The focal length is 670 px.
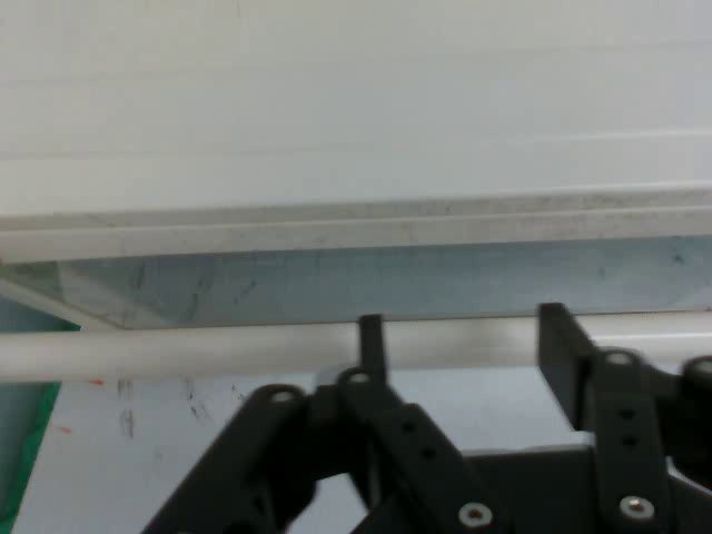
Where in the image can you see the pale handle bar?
[168, 350]

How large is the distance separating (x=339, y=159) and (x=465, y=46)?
0.06m

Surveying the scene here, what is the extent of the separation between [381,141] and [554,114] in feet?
0.18

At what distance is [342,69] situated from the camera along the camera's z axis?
0.747 ft

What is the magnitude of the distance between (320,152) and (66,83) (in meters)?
0.10

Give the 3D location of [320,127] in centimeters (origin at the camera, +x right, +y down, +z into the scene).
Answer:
(-1.2, -4.6, 22.2)

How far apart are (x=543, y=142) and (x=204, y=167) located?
0.359 feet

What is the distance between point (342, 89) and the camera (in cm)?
22.5

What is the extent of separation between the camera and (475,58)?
22.4 centimetres

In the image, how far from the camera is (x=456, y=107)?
220 mm

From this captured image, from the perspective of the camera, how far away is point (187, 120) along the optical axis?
227mm

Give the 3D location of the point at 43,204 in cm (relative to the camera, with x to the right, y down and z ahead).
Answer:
(-10.2, -2.0, 22.2)

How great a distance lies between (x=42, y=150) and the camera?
0.23 metres

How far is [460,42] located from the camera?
22.6 centimetres

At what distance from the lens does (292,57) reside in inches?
9.09
